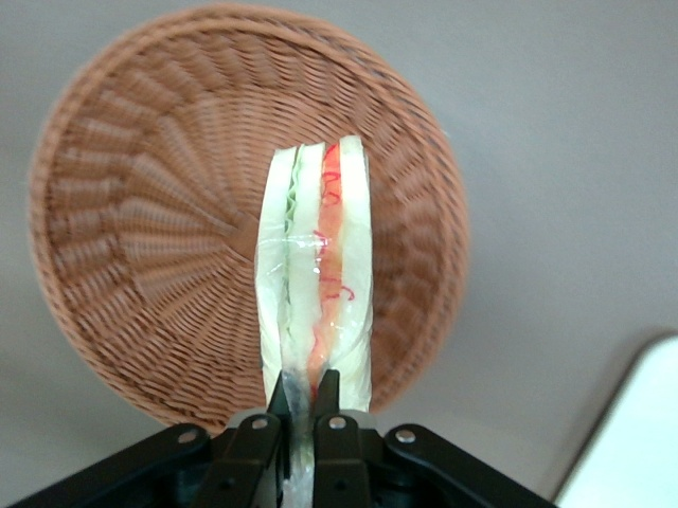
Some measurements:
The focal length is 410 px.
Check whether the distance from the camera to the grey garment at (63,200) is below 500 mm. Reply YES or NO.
The camera can't see the grey garment from here.
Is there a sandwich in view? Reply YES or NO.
YES
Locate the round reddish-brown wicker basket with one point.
(137,243)
